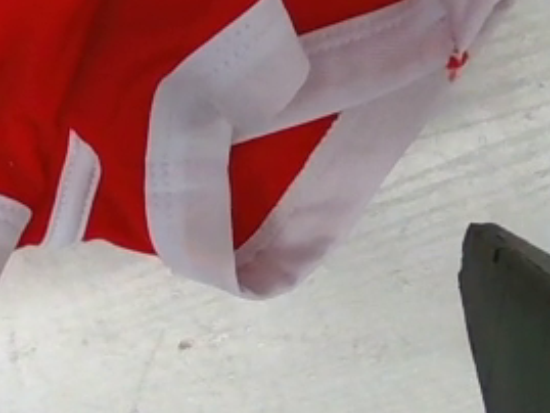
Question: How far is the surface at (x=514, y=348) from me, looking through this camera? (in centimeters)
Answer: About 12.3 centimeters.

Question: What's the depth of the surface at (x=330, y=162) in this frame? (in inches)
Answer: Depth: 8.5 inches.

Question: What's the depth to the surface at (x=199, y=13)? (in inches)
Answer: It's 6.7 inches away.

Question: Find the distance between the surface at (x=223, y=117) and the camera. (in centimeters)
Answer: Maybe 19.1 centimeters.

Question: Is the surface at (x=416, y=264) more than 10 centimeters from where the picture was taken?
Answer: yes

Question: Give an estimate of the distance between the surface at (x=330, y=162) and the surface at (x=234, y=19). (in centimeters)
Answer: Close to 5.8 centimeters.

